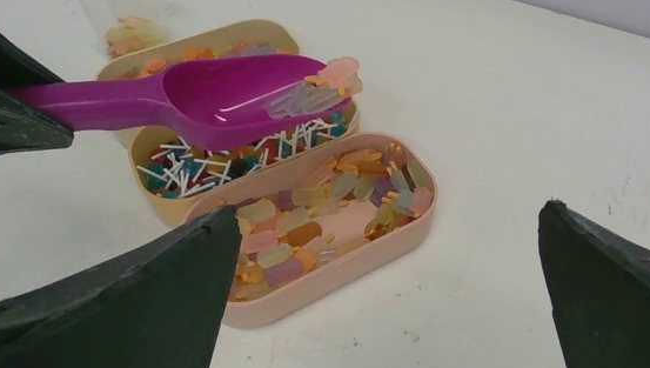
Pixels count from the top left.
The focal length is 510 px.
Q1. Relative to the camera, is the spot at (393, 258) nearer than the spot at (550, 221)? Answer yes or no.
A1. no

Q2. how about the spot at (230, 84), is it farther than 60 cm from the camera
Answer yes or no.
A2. no

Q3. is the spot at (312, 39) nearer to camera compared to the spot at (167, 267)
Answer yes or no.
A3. no

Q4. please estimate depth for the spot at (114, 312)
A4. 8.8 cm, roughly.

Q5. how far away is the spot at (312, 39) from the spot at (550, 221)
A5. I'd say 49.5 cm.

